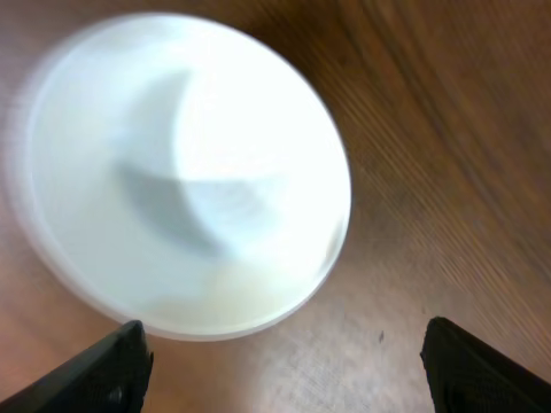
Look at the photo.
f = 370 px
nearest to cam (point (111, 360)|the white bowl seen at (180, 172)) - point (111, 360)
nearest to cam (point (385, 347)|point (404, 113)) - point (404, 113)
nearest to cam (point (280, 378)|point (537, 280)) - point (537, 280)
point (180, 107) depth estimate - 0.17 m
